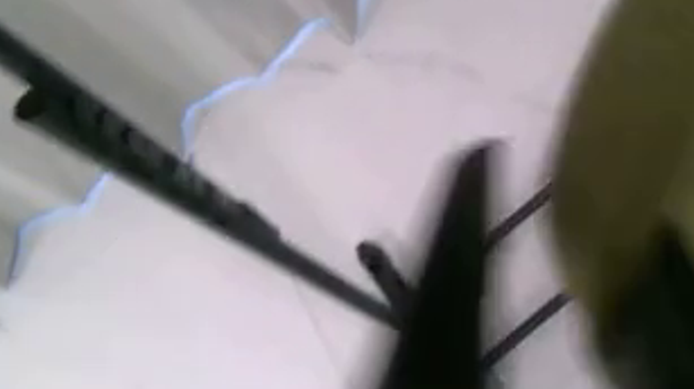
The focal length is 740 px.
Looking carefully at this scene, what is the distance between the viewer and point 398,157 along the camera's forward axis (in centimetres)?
125.3

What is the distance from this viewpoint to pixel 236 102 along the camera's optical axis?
1.47 m

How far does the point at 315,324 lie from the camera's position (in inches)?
46.88

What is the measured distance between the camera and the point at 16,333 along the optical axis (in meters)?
1.43

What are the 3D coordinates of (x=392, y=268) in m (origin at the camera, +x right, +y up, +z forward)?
(0.074, -0.114, 1.156)

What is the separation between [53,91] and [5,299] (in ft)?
3.65

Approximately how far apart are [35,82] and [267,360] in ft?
2.61

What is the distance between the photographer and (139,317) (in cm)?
133.8

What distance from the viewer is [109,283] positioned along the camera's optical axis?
1394mm

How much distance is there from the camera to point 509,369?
3.343 ft

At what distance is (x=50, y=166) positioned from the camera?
1.43 metres

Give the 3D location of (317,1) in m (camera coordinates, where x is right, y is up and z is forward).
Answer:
(-0.048, 0.348, 1.347)

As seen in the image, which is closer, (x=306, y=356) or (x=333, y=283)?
(x=333, y=283)

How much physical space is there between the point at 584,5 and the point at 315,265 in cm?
74.0

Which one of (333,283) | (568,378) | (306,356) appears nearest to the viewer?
(333,283)

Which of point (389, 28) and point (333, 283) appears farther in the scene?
point (389, 28)

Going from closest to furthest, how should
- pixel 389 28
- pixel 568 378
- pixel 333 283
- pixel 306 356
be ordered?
pixel 333 283, pixel 568 378, pixel 306 356, pixel 389 28

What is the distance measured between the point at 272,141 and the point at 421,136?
29.4cm

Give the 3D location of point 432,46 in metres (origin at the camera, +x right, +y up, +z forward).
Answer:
(0.157, 0.267, 1.320)

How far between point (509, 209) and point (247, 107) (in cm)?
58.4

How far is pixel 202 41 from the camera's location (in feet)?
4.52

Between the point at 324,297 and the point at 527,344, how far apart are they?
34.1 centimetres

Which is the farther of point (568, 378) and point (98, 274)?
point (98, 274)
